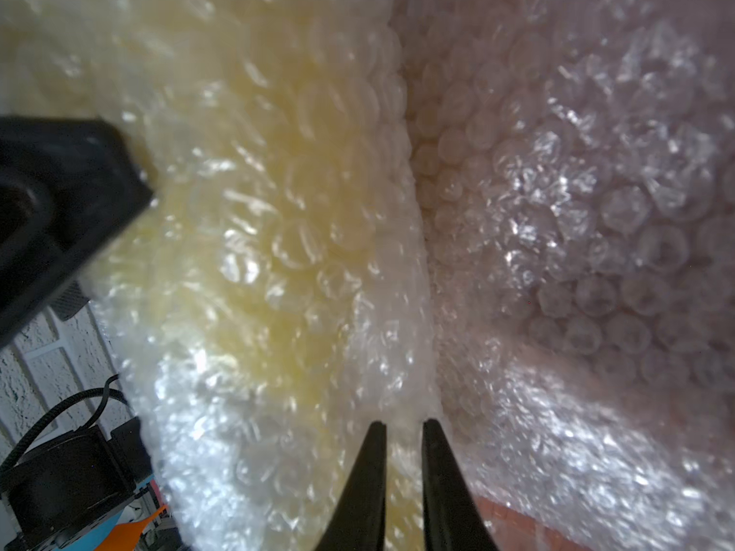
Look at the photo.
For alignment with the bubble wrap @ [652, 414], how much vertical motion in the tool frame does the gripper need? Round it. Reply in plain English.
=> Around 0.01 metres up, I think.
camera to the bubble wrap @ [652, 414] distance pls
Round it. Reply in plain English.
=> Its depth is about 0.09 metres.
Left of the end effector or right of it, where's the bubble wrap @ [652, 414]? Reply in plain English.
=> It's right for the bubble wrap @ [652, 414].
